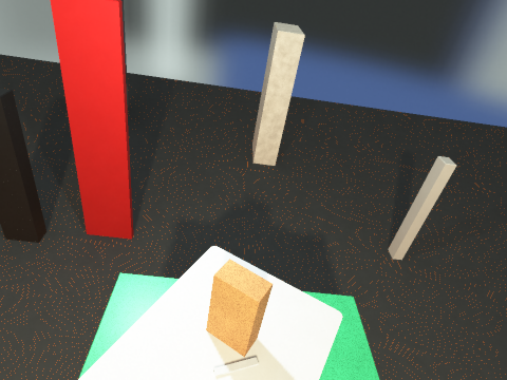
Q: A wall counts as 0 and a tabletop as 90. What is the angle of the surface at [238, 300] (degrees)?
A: 0 deg
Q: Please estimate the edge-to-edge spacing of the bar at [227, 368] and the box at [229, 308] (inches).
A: 0.4 inches
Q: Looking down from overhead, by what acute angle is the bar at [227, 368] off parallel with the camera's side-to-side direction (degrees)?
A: 21 deg
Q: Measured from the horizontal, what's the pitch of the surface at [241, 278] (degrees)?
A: 0 deg
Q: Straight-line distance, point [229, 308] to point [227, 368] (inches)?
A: 5.8 inches
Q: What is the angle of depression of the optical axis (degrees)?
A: 34 deg
